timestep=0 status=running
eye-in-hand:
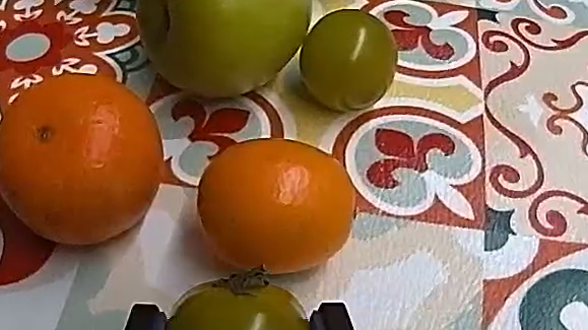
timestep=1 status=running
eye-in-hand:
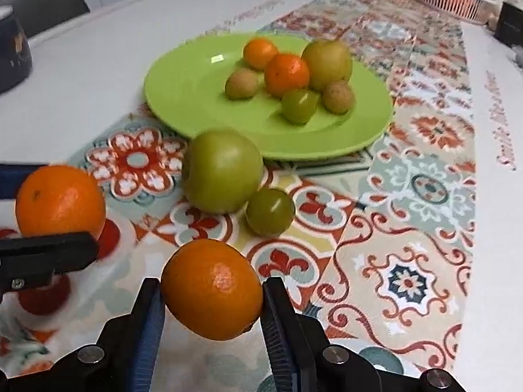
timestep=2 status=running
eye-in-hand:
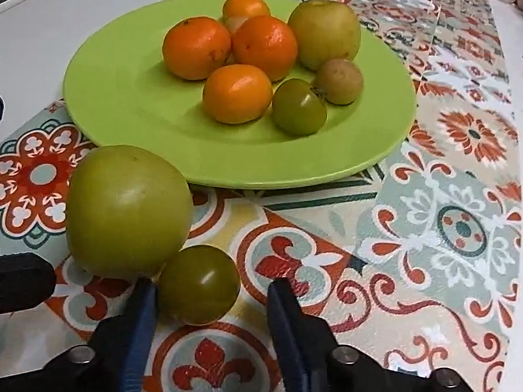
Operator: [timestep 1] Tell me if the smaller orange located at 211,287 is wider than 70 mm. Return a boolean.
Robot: false
